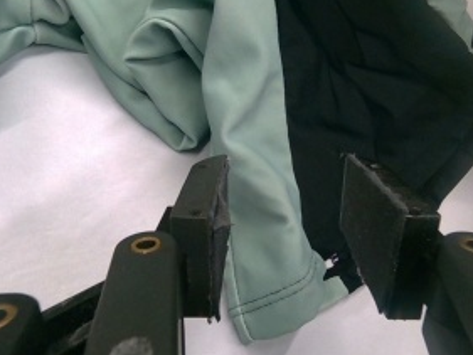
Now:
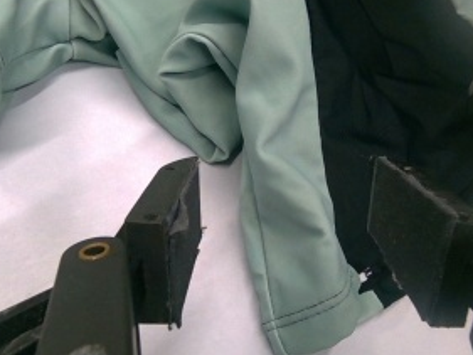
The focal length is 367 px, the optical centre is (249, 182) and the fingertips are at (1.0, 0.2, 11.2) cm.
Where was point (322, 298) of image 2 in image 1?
[286, 284]
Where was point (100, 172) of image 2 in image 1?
[65, 159]
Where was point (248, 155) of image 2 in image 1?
[214, 143]
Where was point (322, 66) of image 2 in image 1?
[289, 54]
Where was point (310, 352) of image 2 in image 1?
[273, 336]
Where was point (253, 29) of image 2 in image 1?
[218, 15]
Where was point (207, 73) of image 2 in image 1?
[174, 59]
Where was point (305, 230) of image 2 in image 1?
[269, 217]
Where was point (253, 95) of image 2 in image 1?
[219, 82]
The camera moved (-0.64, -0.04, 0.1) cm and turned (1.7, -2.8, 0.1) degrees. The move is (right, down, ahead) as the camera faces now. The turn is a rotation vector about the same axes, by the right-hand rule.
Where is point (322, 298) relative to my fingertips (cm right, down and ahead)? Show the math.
Same point in image 1: (286, 284)
Lens distortion: small
Corrected for the turn = (286, 284) rotated by (-1.7, 2.8, -0.1) degrees = (305, 296)
Shift in x = 305 - 322 = -17 px
Pixels from centre = 305 - 249 = 56 px
Depth = (focal length · move right - pixels from centre · move ahead) / shift = (367 · (-0.64) - 56 · 0.1) / (-17) = (-234.88 - 5.6) / (-17) = -240.48 / (-17) = 14.1 cm
Right of the camera = (x - centre x) · depth / focal length = (322 - 249) · 14.1 / 367 = 2.8 cm
Down from the camera = (y - centre y) · depth / focal length = (298 - 182) · 14.1 / 367 = 4.5 cm
Offset = (right, down, depth) - fingertips = (2.8, 4.5, 14.1) - (1.0, 0.2, 11.2) = (1.8, 4.3, 2.9) cm
Would closing now pinch that exact spot? no
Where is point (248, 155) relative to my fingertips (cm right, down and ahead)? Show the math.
Same point in image 1: (214, 143)
Lens distortion: small
Corrected for the turn = (214, 143) rotated by (-1.7, 2.8, -0.1) degrees = (232, 154)
Shift in x = 232 - 248 = -16 px
Pixels from centre = 232 - 249 = -17 px
Depth = (focal length · move right - pixels from centre · move ahead) / shift = (367 · (-0.64) - (-17) · 0.1) / (-16) = (-234.88 - (-1.7)) / (-16) = -233.18 / (-16) = 14.6 cm
Right of the camera = (x - centre x) · depth / focal length = (248 - 249) · 14.6 / 367 = 0.0 cm
Down from the camera = (y - centre y) · depth / focal length = (155 - 182) · 14.6 / 367 = -1.1 cm
Offset = (right, down, depth) - fingertips = (0.0, -1.1, 14.6) - (1.0, 0.2, 11.2) = (-1.0, -1.3, 3.4) cm
Would closing now pinch that exact spot? no
